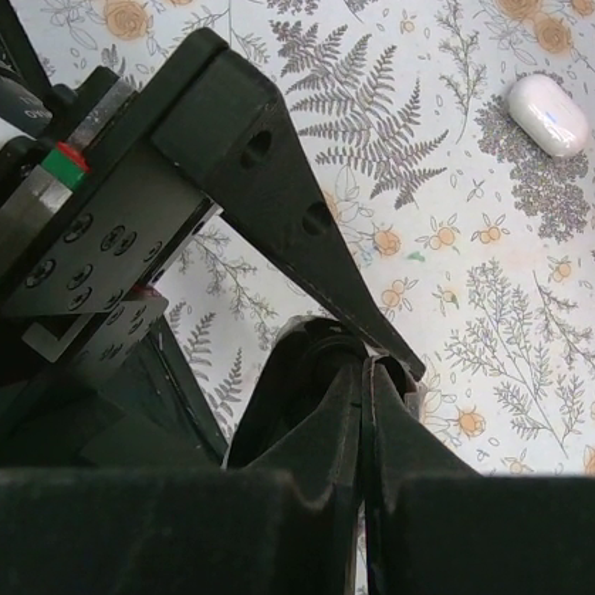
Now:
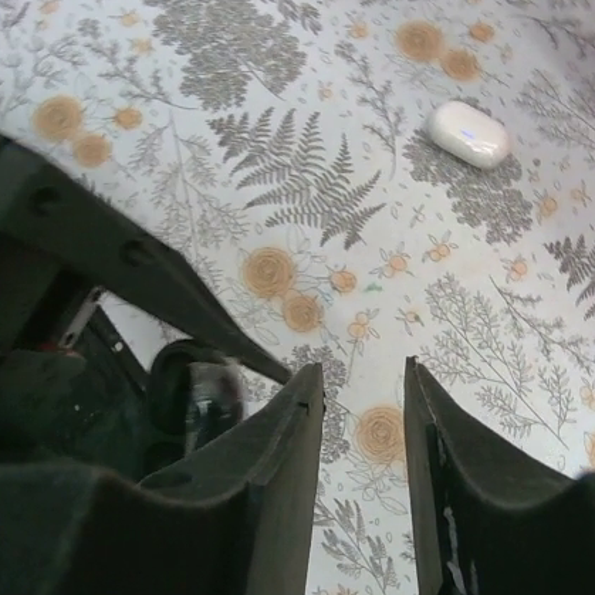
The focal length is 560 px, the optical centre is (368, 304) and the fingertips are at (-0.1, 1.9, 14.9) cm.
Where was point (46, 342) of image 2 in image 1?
[144, 287]
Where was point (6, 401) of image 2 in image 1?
[91, 356]
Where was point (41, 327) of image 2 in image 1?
[149, 273]
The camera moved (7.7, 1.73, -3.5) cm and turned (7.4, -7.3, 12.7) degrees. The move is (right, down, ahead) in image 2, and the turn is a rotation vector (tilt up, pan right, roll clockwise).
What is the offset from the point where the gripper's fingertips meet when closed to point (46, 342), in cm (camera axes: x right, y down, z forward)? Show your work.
In image 1: (144, 287)
Lens distortion: small
Without the rotation = (144, 287) rotated by (-7.4, 7.3, -12.7) degrees = (231, 399)
Disparity in x = 231 - 46 = 185 px
Pixels from centre = 231 - 368 = -137 px
Depth = (focal length × move right - pixels from centre × move ahead) / disparity = (560 × 7.7 - (-137) × (-3.5)) / 185 = (4312 - 479.5) / 185 = 3832.5 / 185 = 20.7 cm
Right of the camera = (x - centre x) × depth / focal length = (46 - 368) × 20.7 / 560 = -11.9 cm
Down from the camera = (y - centre y) × depth / focal length = (342 - 304) × 20.7 / 560 = 1.4 cm
Offset = (right, down, depth) - fingertips = (-11.9, 1.4, 20.7) - (-0.1, 1.9, 14.9) = (-11.8, -0.5, 5.8) cm
Between the fingers? no
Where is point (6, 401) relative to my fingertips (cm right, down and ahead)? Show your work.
In image 1: (91, 356)
Lens distortion: small
Without the rotation = (91, 356) rotated by (-7.4, 7.3, -12.7) degrees = (194, 476)
Disparity in x = 194 - 6 = 188 px
Pixels from centre = 194 - 368 = -174 px
Depth = (focal length × move right - pixels from centre × move ahead) / disparity = (560 × 7.7 - (-174) × (-3.5)) / 188 = (4312 - 609) / 188 = 3703 / 188 = 19.7 cm
Right of the camera ≈ -12.9 cm
Down from the camera ≈ 3.4 cm
Offset = (right, down, depth) - fingertips = (-12.9, 3.4, 19.7) - (-0.1, 1.9, 14.9) = (-12.8, 1.5, 4.8) cm
Between the fingers? no
